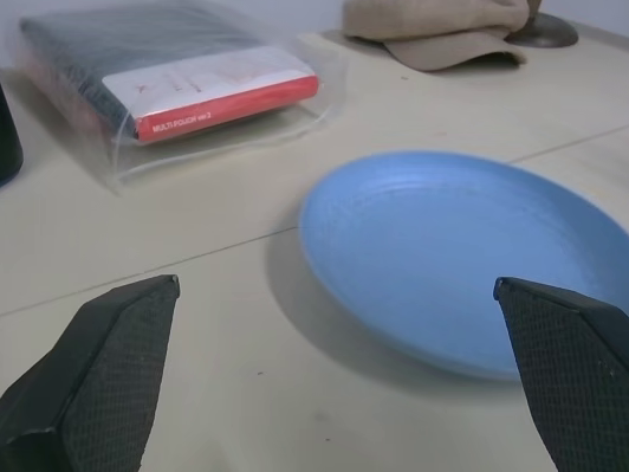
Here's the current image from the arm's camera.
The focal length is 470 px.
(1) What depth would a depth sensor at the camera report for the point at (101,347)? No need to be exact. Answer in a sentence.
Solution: It's roughly 6 cm from the lens.
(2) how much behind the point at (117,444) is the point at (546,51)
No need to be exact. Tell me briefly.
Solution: Looks like 59 cm.
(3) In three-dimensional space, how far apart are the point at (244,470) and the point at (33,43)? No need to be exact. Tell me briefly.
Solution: Just about 41 cm.
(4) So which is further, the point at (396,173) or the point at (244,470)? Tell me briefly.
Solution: The point at (396,173), by depth.
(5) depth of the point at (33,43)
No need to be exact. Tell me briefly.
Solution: Approximately 40 cm.
